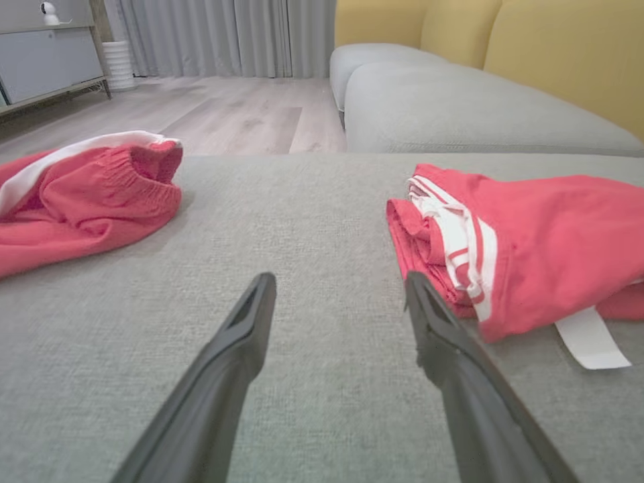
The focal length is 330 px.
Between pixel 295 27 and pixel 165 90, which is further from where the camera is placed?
pixel 295 27

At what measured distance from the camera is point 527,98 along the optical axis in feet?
2.555

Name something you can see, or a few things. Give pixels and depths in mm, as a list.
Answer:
- yellow backrest (614, 67): 744 mm

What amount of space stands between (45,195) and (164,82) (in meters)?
3.548

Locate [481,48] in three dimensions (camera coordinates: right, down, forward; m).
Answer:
(0.734, -0.889, 1.485)

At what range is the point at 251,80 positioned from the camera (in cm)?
323.1

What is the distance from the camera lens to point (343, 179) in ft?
1.083

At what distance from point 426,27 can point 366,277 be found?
2726 mm

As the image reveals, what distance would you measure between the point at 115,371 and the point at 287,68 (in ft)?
12.213

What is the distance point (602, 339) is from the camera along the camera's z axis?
16.0cm

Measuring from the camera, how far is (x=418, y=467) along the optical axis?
0.408 ft

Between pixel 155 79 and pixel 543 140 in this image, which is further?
pixel 155 79

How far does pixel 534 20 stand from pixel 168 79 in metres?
3.269

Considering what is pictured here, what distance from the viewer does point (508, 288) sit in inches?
6.24

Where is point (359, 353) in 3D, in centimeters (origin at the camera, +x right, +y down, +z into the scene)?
(2.0, 5.7, 16.4)

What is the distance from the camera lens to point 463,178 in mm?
257

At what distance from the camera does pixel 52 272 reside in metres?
0.224

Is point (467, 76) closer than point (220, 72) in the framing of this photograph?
Yes
